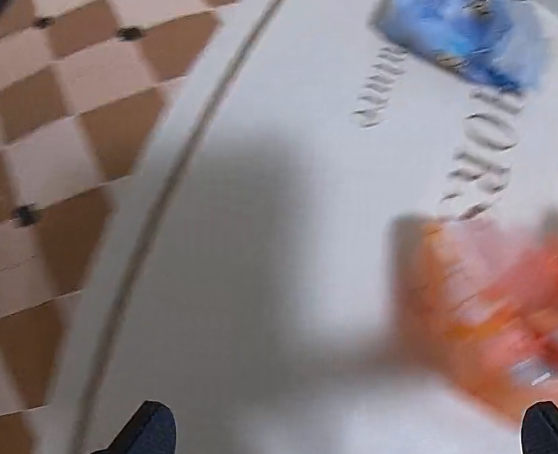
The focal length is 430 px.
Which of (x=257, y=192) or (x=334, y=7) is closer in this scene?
(x=257, y=192)

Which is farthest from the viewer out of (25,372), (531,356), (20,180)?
(20,180)

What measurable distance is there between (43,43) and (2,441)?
0.232 metres

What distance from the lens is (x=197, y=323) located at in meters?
0.180

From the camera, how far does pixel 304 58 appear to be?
21.6 centimetres

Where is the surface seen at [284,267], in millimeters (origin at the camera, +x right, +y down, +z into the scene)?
(3, 18, 186)

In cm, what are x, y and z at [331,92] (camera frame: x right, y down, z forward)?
(2.5, -6.9, 21.0)

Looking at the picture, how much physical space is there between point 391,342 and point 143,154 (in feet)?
0.485

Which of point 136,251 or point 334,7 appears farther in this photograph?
point 334,7

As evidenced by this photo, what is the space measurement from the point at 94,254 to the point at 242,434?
0.351 ft

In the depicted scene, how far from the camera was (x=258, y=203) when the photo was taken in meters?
0.194

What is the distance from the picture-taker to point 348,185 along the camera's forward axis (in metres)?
0.196

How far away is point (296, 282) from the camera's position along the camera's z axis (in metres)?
0.184

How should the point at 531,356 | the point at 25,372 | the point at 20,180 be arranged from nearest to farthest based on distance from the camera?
the point at 531,356 < the point at 25,372 < the point at 20,180

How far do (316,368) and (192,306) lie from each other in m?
0.061

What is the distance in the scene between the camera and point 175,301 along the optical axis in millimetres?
183

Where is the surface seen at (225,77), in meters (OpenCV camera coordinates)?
(-0.030, -0.079, 0.214)

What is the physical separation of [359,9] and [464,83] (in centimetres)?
7.6

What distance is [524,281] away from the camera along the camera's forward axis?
137mm

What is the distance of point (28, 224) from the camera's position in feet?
0.636

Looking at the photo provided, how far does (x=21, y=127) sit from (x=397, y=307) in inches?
8.95

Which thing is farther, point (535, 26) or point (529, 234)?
point (535, 26)

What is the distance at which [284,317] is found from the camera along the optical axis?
7.09 inches
